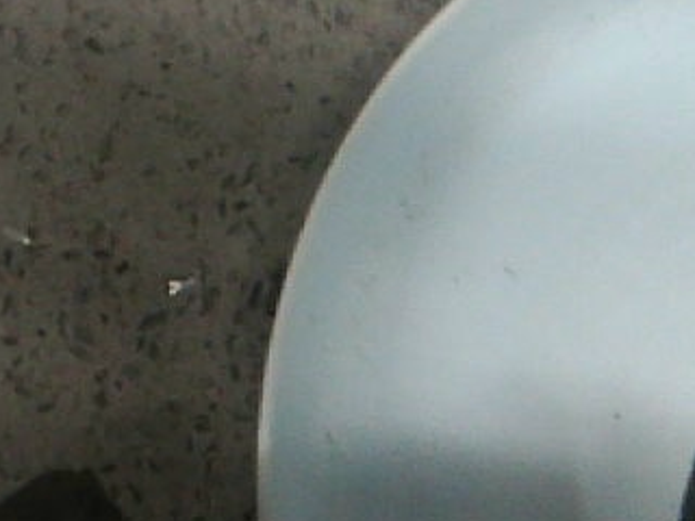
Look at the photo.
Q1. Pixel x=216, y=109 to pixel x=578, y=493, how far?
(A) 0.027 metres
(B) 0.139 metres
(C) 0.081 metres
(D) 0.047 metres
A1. (C)

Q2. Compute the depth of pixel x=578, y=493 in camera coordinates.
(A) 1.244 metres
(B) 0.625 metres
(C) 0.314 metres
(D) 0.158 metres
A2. (D)

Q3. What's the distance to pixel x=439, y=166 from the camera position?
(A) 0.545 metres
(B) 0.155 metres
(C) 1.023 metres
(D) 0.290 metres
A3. (B)

